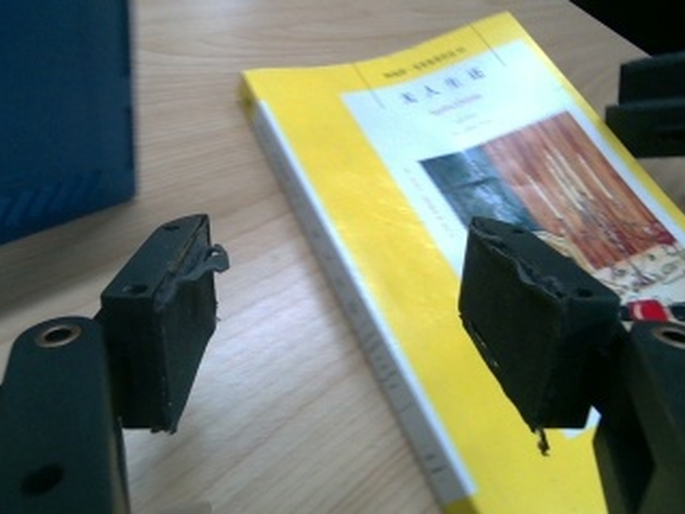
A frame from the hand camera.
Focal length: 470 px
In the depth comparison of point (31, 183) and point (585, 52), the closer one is point (31, 183).
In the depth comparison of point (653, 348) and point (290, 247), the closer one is point (653, 348).
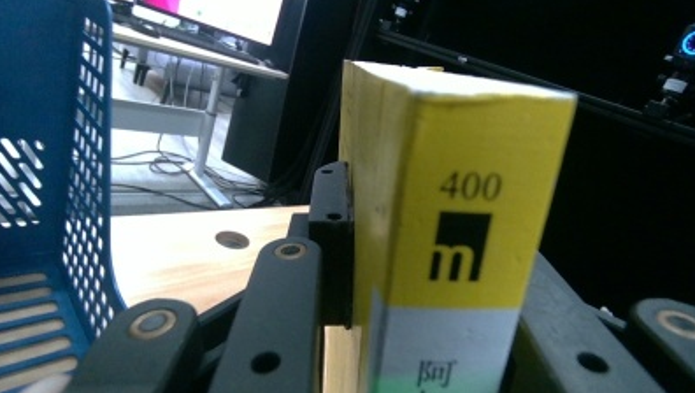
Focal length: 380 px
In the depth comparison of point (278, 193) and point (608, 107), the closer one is point (608, 107).
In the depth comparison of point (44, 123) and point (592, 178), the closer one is point (44, 123).
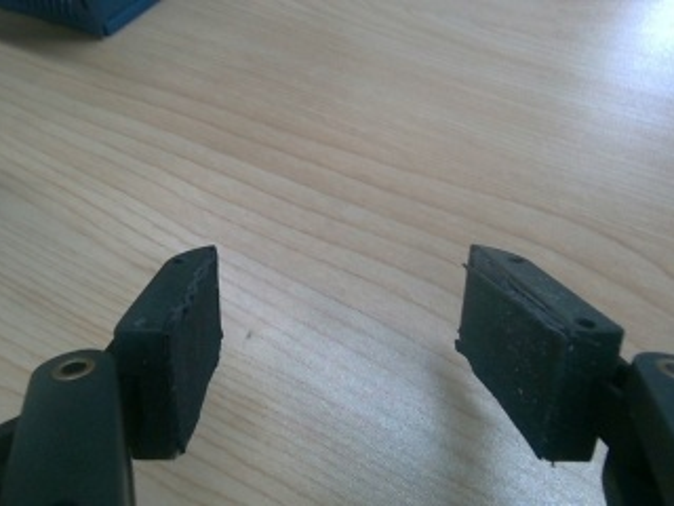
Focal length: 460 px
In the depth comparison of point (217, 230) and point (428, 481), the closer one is point (428, 481).
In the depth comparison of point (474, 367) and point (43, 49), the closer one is point (474, 367).
